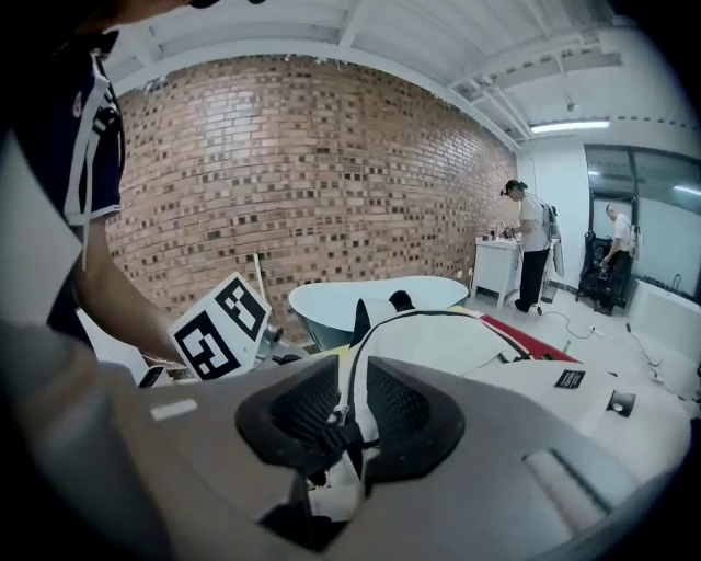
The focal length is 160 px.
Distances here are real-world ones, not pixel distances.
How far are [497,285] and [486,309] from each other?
12.84 inches

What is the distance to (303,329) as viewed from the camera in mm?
1224

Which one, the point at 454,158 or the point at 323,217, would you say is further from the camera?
the point at 454,158

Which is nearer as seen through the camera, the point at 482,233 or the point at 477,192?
the point at 477,192

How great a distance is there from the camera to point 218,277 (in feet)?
2.94

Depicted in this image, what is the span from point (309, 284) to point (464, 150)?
215.0 centimetres

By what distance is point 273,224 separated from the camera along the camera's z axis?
0.95m

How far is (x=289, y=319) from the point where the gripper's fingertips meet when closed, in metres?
1.19

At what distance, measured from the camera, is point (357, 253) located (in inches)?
48.49

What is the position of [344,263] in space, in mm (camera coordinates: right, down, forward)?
(-75, -96, 1212)

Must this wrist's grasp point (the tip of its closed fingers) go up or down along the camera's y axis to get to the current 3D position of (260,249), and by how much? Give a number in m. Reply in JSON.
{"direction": "up", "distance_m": 0.227}

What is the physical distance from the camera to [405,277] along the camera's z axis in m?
1.46

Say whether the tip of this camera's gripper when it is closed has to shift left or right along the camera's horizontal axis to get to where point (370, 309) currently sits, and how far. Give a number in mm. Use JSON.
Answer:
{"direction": "right", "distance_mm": 45}

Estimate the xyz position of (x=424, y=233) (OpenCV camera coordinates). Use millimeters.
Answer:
(643, -392, 1429)

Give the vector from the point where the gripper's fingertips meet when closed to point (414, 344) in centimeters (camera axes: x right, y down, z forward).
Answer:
(10.8, 6.2, 15.2)

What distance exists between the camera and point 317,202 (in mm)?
1019

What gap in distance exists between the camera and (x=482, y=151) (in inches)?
58.69

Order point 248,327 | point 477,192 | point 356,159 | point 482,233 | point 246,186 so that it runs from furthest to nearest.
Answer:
point 482,233 > point 477,192 > point 356,159 > point 246,186 > point 248,327

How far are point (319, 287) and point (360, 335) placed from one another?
0.77m

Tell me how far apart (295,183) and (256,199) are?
0.26 metres

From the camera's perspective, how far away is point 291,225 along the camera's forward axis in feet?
3.29

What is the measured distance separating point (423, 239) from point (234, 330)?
1564 millimetres

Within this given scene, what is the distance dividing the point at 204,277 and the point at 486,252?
273.7cm

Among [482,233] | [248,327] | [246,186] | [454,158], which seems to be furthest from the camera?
[482,233]

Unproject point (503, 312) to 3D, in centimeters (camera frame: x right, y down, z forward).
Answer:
(177.2, 43.4, 155.1)

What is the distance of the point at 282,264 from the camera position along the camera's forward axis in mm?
1041

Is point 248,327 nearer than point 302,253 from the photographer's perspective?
Yes
